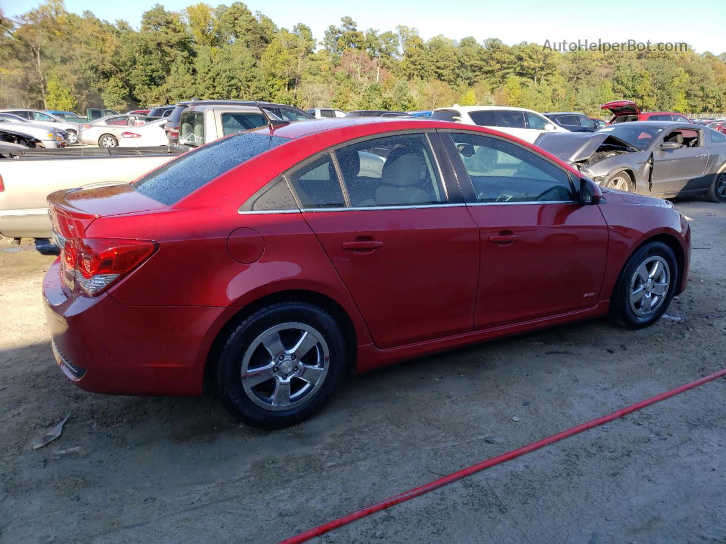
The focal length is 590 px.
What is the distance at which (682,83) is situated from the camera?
6284 cm

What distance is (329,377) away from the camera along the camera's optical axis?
328 cm

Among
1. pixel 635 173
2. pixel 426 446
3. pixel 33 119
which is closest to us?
pixel 426 446

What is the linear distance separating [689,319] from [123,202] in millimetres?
4500

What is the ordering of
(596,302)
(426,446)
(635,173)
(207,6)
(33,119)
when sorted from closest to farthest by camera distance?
1. (426,446)
2. (596,302)
3. (635,173)
4. (33,119)
5. (207,6)

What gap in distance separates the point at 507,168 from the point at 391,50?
241 feet

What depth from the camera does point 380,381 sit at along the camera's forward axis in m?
3.85

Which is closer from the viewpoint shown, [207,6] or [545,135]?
[545,135]

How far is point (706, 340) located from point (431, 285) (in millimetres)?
2492

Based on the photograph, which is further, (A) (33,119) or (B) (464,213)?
(A) (33,119)

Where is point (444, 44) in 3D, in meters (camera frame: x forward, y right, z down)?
(72.88, 10.13, -28.35)

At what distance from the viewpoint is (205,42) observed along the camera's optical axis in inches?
2527

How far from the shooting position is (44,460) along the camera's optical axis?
115 inches

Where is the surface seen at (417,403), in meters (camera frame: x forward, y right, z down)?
(3.55, 0.33, 0.80)

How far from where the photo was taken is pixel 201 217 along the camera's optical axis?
9.52 ft

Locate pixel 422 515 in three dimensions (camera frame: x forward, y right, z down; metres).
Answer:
(2.58, 0.26, 1.08)

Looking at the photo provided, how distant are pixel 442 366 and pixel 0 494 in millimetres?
2625

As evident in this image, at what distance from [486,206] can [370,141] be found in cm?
85

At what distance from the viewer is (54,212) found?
10.6 ft

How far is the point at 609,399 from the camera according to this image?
360 centimetres

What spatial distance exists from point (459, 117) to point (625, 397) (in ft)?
37.3

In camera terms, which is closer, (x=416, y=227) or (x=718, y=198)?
(x=416, y=227)

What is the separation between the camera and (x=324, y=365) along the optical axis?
324cm
